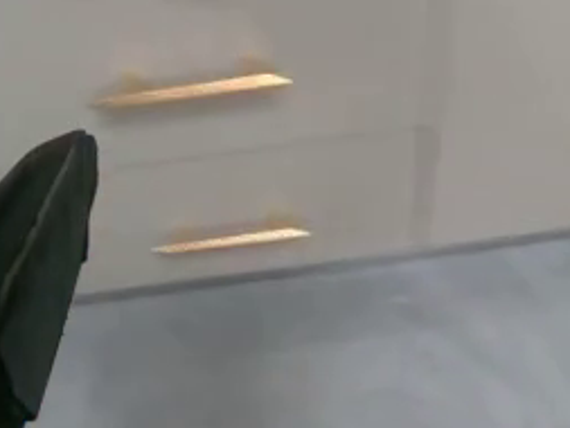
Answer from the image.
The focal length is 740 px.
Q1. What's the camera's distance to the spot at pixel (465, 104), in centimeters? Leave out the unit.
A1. 74.2

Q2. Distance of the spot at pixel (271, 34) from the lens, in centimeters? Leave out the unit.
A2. 62.3

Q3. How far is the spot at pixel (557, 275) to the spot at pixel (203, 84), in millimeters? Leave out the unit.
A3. 547

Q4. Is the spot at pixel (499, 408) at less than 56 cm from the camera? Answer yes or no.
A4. no

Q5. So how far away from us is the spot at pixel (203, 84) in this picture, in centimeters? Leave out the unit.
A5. 64.5

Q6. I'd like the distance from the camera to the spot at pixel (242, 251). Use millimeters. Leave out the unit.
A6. 906

